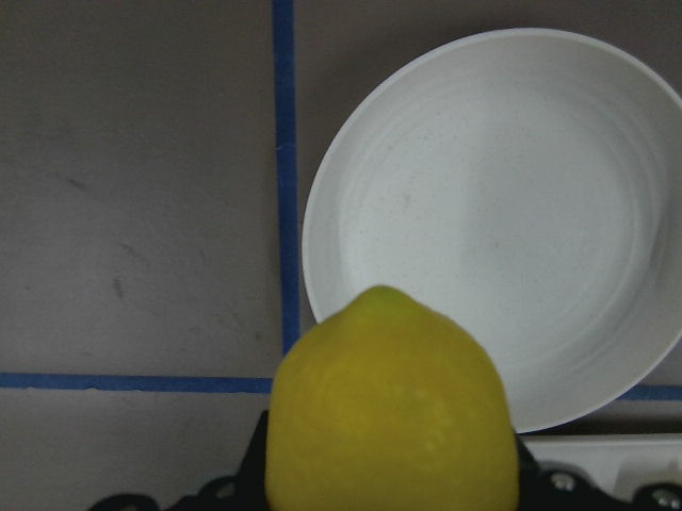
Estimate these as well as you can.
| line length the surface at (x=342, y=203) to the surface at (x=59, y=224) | 15.0 cm |
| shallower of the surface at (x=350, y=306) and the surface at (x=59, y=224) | the surface at (x=350, y=306) |
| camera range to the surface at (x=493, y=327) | 27.0 cm |
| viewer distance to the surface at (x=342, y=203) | 24.7 cm |
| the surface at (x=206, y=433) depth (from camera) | 29.5 cm |
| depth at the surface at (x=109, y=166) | 25.1 cm |
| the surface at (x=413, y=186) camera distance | 25.0 cm |
